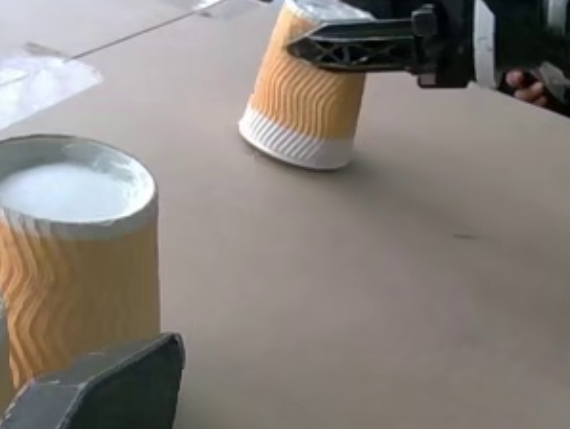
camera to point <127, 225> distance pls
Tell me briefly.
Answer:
223 mm or so.
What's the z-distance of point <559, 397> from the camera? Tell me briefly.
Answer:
Close to 316 mm.
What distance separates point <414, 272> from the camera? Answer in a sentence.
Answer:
Point <414, 272> sits about 381 mm away.
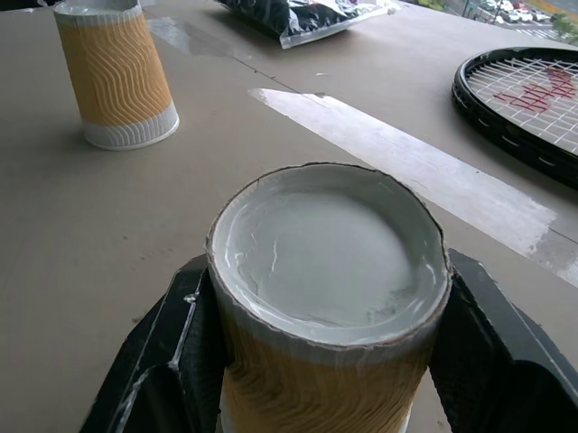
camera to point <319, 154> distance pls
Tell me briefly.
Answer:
252 mm or so.
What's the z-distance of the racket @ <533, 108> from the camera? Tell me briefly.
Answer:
Close to 293 mm.
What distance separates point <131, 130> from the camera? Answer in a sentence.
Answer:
Point <131, 130> sits about 239 mm away.
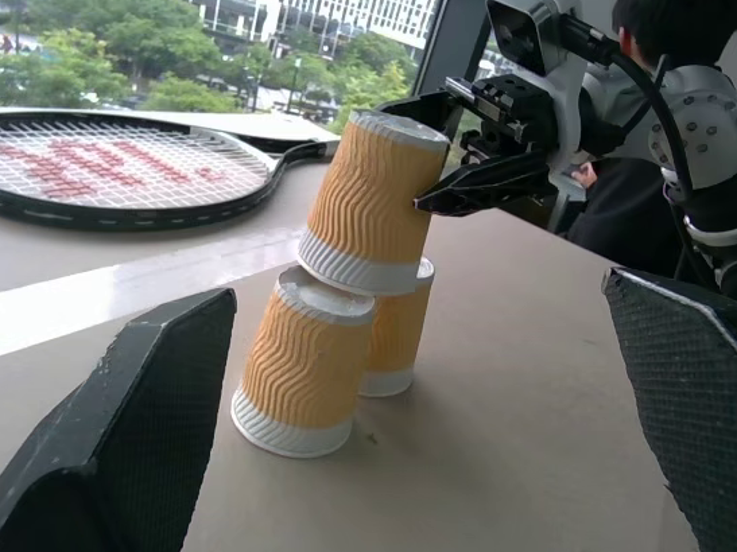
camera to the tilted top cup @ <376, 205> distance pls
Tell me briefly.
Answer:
261 mm or so.
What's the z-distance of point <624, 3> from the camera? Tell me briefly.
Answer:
Close to 482 mm.
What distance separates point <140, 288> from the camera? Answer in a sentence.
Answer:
Point <140, 288> sits about 370 mm away.
